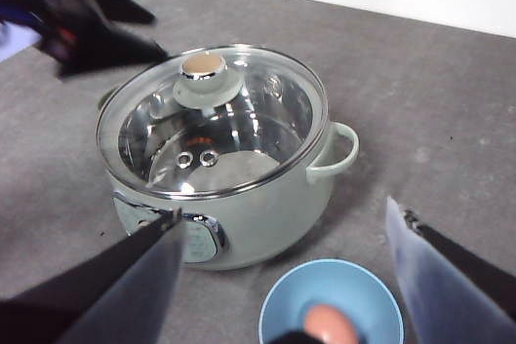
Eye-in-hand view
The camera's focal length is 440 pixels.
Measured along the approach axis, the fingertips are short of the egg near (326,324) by 0.184 m.
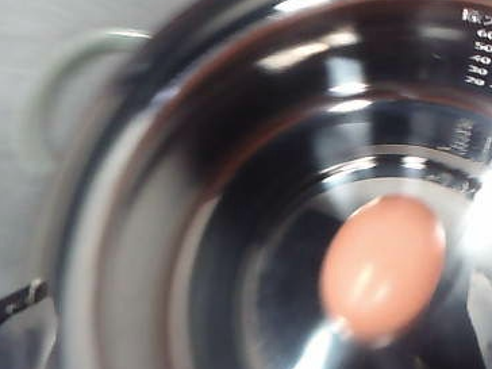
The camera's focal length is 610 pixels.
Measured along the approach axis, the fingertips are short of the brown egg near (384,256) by 0.082 m.
